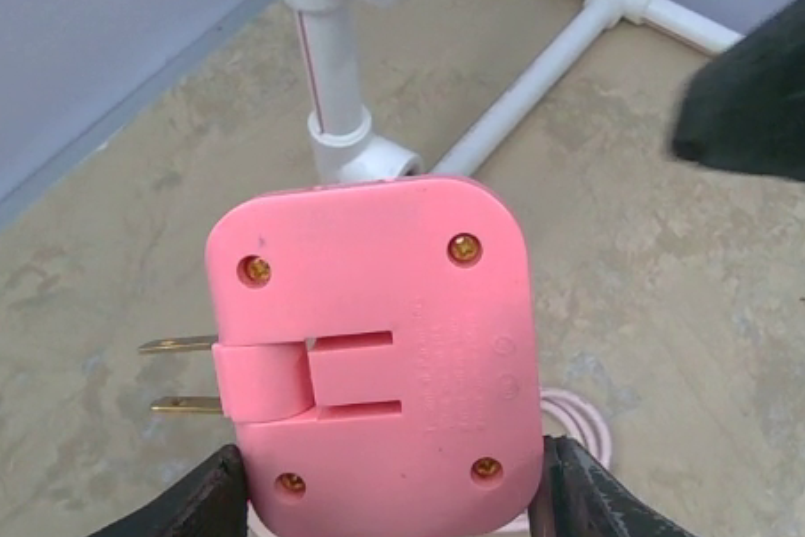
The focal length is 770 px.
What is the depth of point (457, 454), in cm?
13.2
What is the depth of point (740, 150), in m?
0.115
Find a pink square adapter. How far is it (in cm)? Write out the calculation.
Location: (370, 274)
Edges: (217, 378), (535, 347)
Size in the image = sqrt((535 - 217)**2 + (378 - 347)**2) = 320 px
Actual size ~ 5.4 cm
Distance = focal length * actual size / size in the image = 770 * 5.4 / 320 = 13.0 cm
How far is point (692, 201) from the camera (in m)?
0.606
